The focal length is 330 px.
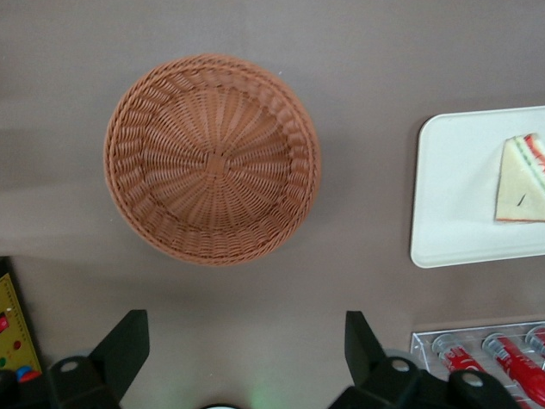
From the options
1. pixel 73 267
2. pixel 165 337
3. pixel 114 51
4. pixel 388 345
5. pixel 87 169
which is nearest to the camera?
pixel 114 51

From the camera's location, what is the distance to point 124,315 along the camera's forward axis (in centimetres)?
58.7

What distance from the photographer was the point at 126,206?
46.9 cm

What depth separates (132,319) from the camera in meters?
0.134

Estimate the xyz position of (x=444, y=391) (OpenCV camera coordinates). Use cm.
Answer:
(5.1, 5.5, 9.7)

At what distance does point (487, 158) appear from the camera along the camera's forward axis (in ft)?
1.770

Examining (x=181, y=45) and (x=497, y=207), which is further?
(x=497, y=207)

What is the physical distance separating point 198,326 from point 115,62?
1.478ft

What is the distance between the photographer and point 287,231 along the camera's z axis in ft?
1.624

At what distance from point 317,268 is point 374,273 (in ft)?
0.347

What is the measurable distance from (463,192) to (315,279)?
0.291 meters

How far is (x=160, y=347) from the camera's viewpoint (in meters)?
0.616

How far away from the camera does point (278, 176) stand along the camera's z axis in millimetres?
509

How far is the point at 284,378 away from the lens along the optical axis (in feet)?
2.176

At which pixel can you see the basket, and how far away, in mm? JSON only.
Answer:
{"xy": [213, 160], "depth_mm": 495}

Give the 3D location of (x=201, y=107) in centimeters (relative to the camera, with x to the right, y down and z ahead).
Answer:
(-9.9, -13.6, 46.9)

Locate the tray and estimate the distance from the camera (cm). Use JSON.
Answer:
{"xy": [453, 195], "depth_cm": 55.8}

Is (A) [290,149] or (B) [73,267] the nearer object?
(A) [290,149]

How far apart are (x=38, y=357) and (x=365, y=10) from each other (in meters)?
0.778

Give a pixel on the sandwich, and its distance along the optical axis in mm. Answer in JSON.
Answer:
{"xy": [522, 178], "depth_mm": 507}
